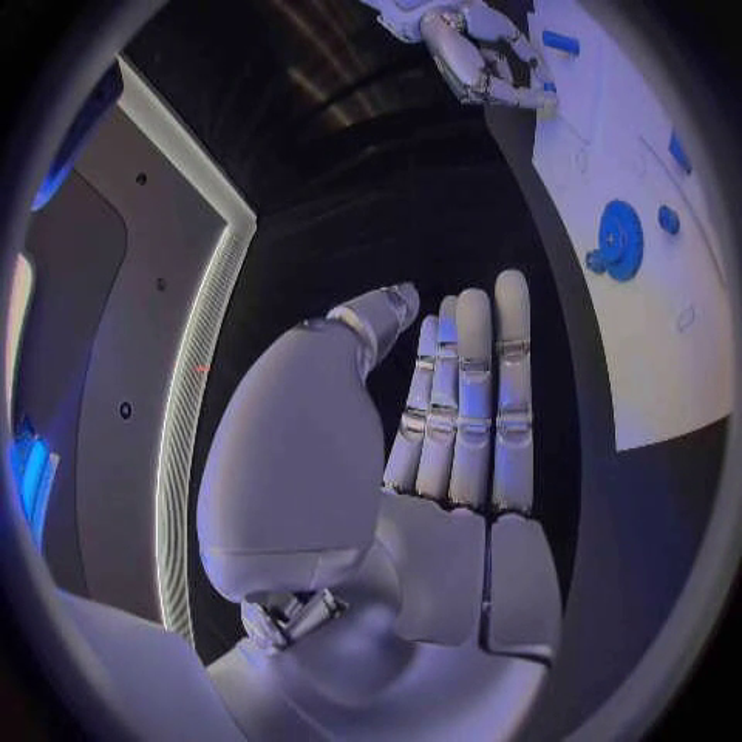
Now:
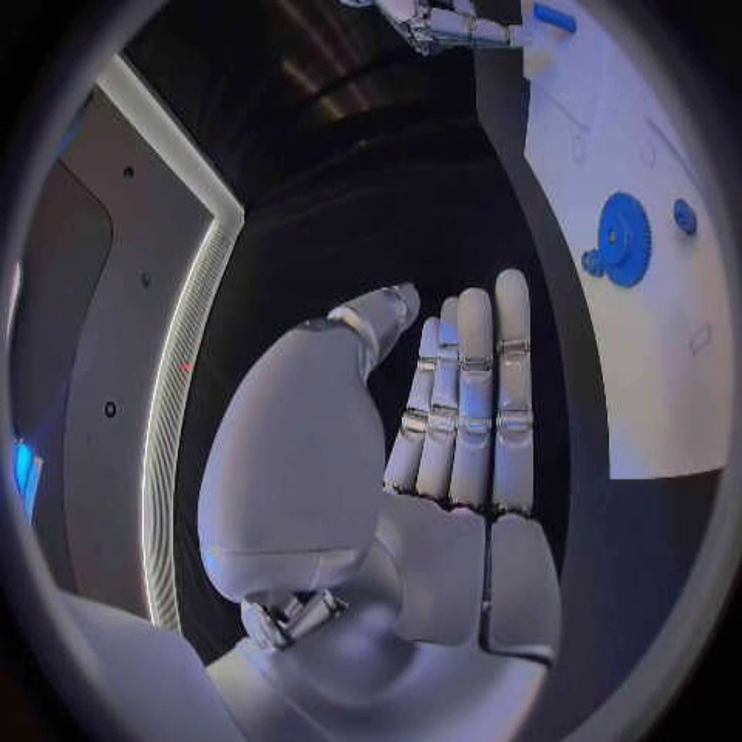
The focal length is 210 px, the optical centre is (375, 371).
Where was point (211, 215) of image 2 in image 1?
[223, 221]
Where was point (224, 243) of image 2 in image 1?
[238, 248]
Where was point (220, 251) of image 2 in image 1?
[233, 255]
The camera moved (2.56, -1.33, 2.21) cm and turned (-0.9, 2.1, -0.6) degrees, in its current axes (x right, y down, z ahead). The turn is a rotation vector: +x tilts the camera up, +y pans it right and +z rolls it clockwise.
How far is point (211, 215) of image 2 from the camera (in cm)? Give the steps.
In image 1: (223, 221)
Lens distortion: too large to triangulate
Estimated depth ≈ 96.7 cm
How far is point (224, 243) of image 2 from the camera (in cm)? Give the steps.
In image 1: (238, 248)
Lens distortion: too large to triangulate
Estimated depth ≈ 106.2 cm
